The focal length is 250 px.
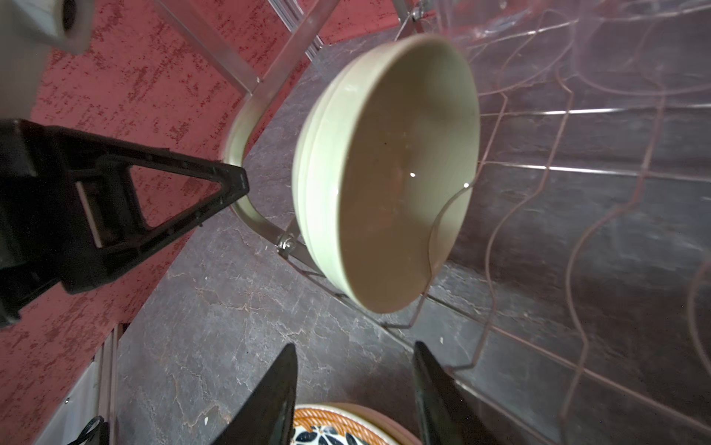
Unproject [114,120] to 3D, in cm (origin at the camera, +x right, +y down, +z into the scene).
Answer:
(-41.8, -15.9, 44.0)

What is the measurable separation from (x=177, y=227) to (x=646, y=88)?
12.22 inches

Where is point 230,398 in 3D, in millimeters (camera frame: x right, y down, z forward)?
(-124, 176, 258)

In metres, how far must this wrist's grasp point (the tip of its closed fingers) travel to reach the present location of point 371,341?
0.116

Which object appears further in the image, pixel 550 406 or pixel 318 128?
pixel 550 406

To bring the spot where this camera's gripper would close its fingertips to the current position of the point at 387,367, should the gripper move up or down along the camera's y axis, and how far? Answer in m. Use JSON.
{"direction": "down", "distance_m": 0.054}

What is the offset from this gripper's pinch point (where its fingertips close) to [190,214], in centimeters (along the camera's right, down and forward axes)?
(-8.7, -5.1, 4.3)

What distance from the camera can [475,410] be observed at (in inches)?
5.80

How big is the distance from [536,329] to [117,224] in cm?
23.2

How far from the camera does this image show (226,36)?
1.676 ft

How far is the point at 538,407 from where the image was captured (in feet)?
0.438

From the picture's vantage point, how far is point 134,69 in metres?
0.439

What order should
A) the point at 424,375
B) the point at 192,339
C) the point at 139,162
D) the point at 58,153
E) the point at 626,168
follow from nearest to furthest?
the point at 424,375, the point at 58,153, the point at 139,162, the point at 626,168, the point at 192,339

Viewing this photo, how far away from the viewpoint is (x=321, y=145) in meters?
0.083

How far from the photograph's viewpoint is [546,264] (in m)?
0.159

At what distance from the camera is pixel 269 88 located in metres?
0.154

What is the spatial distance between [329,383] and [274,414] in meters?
0.155

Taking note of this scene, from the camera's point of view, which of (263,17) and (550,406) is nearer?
(550,406)

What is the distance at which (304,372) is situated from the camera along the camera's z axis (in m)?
0.223

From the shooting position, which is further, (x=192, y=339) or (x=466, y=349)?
(x=192, y=339)

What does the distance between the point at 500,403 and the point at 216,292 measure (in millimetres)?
358

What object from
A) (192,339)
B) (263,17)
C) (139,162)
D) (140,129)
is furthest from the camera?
(263,17)

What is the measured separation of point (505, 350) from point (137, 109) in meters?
0.627

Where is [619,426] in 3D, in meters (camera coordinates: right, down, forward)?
(0.126, 0.092, 0.117)

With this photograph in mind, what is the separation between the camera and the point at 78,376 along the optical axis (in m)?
0.517

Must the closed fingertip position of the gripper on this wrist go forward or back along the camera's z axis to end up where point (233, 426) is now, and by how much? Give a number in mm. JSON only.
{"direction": "back", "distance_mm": 34}

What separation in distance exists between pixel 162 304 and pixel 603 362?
571 millimetres
